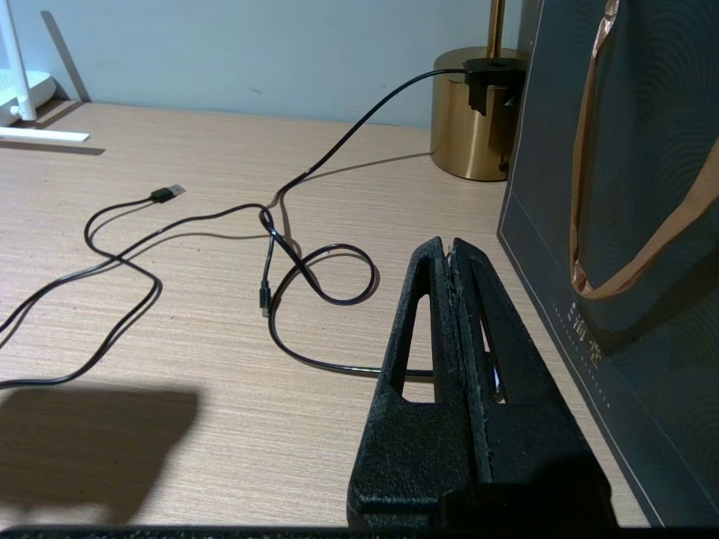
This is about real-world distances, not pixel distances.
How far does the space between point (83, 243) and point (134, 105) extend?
0.311 meters

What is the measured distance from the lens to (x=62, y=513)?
0.291 metres

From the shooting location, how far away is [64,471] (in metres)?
0.312

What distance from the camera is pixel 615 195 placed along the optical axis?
0.254 m

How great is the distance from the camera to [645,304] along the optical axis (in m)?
0.245

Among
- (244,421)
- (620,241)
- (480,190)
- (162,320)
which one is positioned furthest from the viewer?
(480,190)

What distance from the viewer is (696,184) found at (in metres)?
0.151

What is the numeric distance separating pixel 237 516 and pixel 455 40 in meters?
0.532

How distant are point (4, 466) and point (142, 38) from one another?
1.736ft

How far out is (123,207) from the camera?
52.2cm

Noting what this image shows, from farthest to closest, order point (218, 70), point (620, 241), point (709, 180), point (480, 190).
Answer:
1. point (218, 70)
2. point (480, 190)
3. point (620, 241)
4. point (709, 180)

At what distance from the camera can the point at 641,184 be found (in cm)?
23.3

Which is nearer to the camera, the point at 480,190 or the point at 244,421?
the point at 244,421

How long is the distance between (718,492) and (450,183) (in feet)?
1.259

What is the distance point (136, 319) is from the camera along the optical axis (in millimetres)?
405

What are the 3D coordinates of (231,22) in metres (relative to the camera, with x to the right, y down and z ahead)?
(-0.154, -0.300, 0.606)

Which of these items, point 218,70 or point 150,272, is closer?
point 150,272

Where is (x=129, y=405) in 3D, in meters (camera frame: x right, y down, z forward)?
(-0.155, 0.092, 0.344)

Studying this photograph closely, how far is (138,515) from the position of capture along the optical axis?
0.287 metres

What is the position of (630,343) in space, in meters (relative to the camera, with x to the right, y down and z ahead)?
(0.156, 0.043, 0.265)

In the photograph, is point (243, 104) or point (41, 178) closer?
point (41, 178)

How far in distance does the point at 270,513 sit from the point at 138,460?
0.094m

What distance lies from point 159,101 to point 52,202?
0.235 meters
